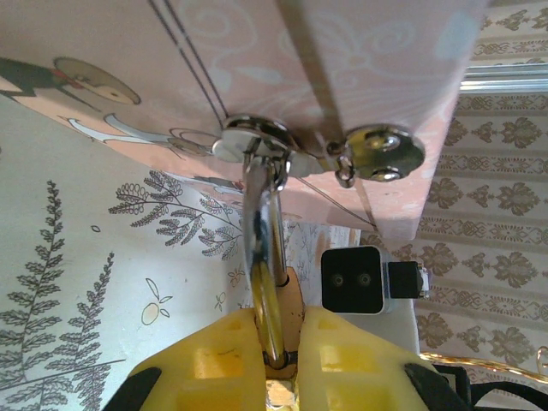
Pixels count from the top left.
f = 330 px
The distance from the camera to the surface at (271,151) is 7.0 centimeters.
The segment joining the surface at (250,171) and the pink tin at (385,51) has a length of 3.5 centimeters.
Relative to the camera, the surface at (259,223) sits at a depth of 6.8 centimeters.
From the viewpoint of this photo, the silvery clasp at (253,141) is 6.8 centimeters away.
